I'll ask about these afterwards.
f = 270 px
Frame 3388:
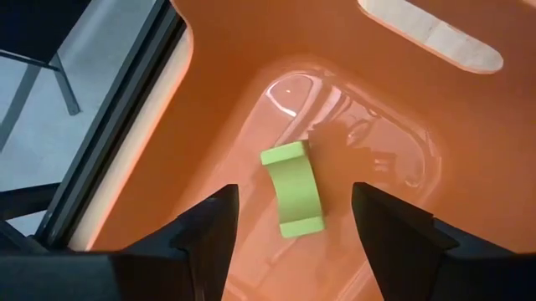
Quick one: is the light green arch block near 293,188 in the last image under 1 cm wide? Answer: no
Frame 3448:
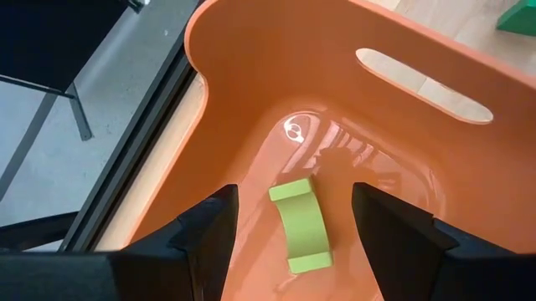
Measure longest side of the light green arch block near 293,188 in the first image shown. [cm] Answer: 6.1
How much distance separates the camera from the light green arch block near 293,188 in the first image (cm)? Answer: 18.6
